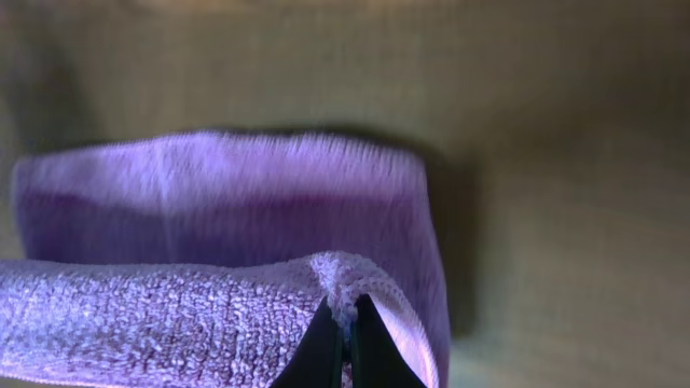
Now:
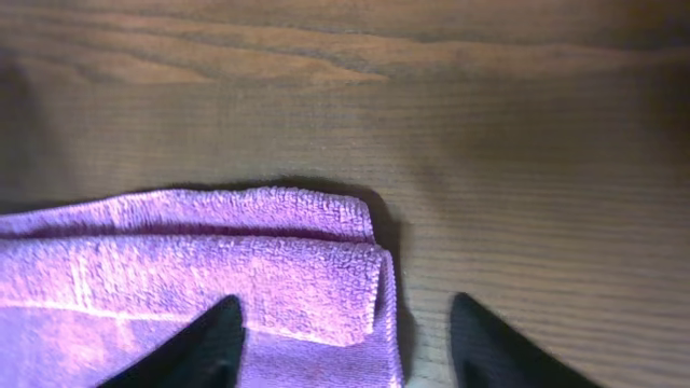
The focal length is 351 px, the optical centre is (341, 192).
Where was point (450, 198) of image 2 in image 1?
[522, 145]
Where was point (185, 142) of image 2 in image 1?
[226, 82]
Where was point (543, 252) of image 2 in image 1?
[635, 211]
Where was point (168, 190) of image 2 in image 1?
[211, 132]
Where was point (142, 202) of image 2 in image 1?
[183, 145]
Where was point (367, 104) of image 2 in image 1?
[428, 34]
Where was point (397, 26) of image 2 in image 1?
out of view
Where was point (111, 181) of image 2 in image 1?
[152, 124]
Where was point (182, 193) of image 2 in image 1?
[224, 138]
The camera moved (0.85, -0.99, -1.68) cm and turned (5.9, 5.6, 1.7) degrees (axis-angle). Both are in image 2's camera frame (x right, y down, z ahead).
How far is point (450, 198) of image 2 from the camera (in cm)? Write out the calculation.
Match in image 1: (522, 145)
Lens distortion: small
With the camera's turn undone = (522, 145) rotated by (-5.9, -5.6, -1.7) degrees = (478, 178)
Disparity in x = 478 − 450 = 28 px
Pixels from centre = 478 − 341 = 137 px
Depth = (focal length × move right − pixels from centre × move ahead) ÷ disparity = (351 × 0.85 − 137 × (-1.68)) ÷ 28 = (298.35 − (-230.16)) ÷ 28 = 528.51 ÷ 28 = 18.9 cm
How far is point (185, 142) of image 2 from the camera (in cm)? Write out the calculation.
Match in image 1: (226, 82)
Lens distortion: small
With the camera's turn undone = (226, 82) rotated by (-5.9, -5.6, -1.7) degrees = (187, 121)
Disparity in y = 121 − 142 = -21 px
Pixels from centre = 121 − 192 = -71 px
Depth = (focal length × move down − pixels from centre × move ahead) ÷ disparity = (351 × (-0.99) − (-71) × (-1.68)) ÷ (-21) = (-347.49 − 119.28) ÷ (-21) = -466.77 ÷ (-21) = 22.2 cm
